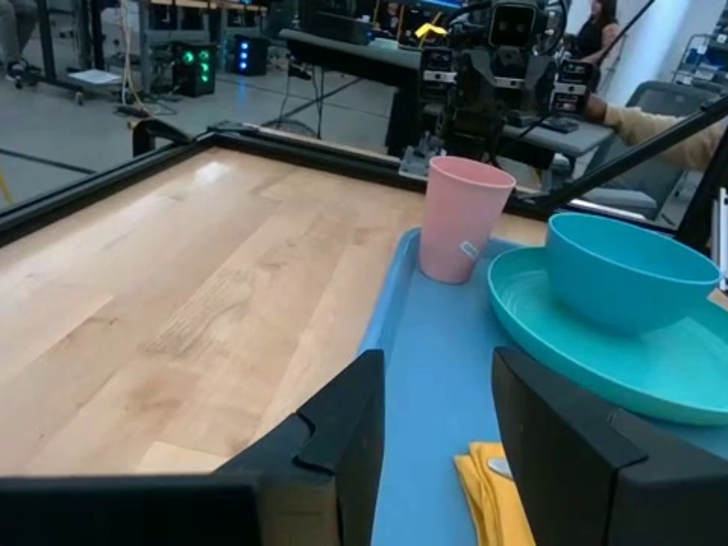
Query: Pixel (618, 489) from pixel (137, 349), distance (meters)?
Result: 0.329 meters.
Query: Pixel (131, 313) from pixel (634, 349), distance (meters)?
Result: 0.412 meters.
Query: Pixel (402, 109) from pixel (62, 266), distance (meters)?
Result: 0.953 meters.
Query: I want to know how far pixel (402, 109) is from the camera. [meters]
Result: 1.201 meters.
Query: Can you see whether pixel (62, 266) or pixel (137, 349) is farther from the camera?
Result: Pixel (62, 266).
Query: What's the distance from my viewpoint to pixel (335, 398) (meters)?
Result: 0.080 meters.
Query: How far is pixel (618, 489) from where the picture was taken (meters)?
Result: 0.056 meters.
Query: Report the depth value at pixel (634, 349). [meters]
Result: 0.419 meters.
